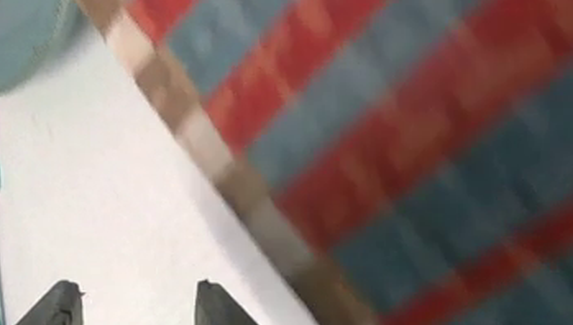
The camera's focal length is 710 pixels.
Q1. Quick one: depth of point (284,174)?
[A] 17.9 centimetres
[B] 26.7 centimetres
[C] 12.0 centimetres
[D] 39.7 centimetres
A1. C

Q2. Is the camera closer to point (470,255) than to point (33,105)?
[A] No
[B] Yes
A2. B

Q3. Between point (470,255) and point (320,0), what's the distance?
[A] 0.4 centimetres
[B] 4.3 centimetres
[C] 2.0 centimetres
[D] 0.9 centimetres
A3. B

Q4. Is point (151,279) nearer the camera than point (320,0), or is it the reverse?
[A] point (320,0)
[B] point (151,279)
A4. A

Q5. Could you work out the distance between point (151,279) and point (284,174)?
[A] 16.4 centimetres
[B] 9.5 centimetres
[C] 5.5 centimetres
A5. B

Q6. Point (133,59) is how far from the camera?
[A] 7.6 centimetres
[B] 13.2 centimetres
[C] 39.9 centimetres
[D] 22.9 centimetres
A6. B

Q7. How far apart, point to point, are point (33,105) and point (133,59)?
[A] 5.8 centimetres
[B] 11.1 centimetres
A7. B

